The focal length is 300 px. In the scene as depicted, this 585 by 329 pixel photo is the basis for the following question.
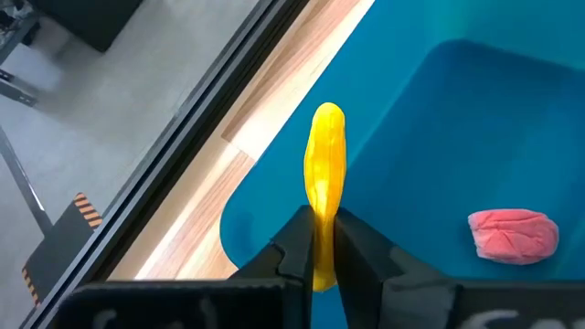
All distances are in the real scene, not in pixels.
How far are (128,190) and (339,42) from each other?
0.690 ft

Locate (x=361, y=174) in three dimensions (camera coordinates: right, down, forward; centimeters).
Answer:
(4.2, 0.4, 18.8)

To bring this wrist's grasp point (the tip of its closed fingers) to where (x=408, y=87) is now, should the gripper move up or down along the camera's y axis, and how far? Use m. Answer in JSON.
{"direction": "up", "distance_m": 0.072}

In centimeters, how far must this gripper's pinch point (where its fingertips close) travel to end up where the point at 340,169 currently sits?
2.0

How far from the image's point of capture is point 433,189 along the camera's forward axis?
16.9cm

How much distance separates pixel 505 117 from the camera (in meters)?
0.166

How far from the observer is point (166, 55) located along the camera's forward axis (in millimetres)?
1830

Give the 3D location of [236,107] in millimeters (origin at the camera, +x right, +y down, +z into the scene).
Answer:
(-49, -50, 248)

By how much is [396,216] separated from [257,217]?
0.081 m

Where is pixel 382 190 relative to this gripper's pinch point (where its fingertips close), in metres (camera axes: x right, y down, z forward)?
(0.043, -0.005, 0.070)

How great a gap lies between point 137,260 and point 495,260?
9.49 inches

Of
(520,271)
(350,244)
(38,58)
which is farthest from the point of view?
(38,58)

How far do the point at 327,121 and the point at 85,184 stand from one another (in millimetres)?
2008

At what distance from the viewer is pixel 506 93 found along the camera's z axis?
170 millimetres

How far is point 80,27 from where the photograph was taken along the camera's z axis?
1.953m

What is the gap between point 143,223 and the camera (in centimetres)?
24.2

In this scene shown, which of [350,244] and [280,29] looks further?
[280,29]

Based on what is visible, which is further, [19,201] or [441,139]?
[19,201]

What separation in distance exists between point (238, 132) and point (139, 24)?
2.378 m

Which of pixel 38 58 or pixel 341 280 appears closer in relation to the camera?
pixel 341 280

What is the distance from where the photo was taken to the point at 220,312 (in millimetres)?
36

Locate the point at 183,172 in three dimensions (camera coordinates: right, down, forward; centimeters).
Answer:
(-9.3, 0.4, 24.6)

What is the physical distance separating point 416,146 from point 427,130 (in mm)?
13

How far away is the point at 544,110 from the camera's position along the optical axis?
16.0 centimetres

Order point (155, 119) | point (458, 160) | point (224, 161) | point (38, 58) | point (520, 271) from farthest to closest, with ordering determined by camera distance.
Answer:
point (38, 58) > point (155, 119) > point (224, 161) > point (458, 160) > point (520, 271)

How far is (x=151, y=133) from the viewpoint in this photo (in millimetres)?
1615

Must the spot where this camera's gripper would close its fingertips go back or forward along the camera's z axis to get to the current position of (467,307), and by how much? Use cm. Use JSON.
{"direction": "back", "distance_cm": 7.4}
